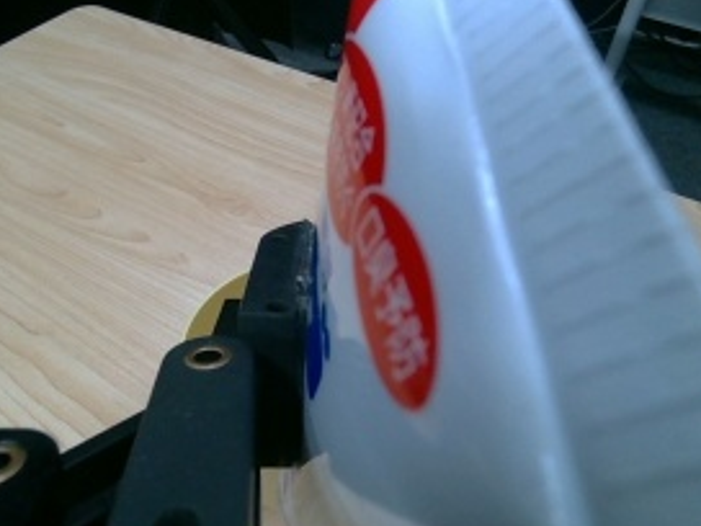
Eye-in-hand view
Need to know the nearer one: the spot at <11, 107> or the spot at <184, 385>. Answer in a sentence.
That would be the spot at <184, 385>.
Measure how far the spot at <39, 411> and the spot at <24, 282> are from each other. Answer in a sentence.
I'd say 10.2 centimeters.
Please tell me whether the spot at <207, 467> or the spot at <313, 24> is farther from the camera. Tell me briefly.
Looks like the spot at <313, 24>.
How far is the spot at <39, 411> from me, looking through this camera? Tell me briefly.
Depth: 30.6 centimeters.
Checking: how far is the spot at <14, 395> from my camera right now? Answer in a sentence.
I'd say 31.2 centimeters.
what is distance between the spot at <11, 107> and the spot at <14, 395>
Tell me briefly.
Roughly 31.1 centimeters in a straight line.
